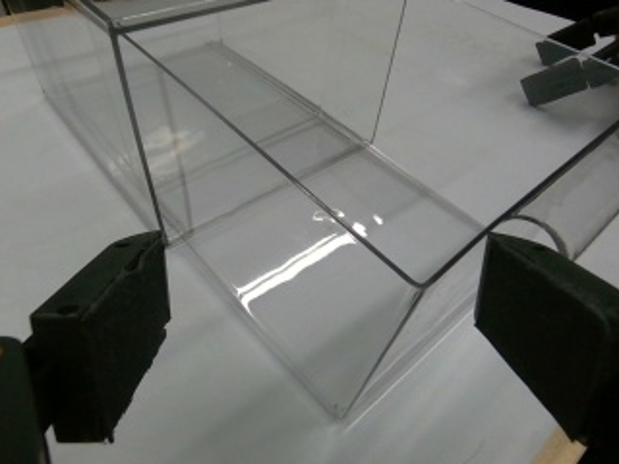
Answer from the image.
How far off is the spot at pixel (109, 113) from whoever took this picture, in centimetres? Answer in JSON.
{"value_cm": 17.5}
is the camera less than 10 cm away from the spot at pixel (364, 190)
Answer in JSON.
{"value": false}
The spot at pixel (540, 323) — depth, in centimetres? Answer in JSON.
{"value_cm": 8.0}
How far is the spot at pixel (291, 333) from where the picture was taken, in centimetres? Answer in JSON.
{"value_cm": 18.7}
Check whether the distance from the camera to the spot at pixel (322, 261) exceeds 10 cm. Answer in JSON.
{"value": true}
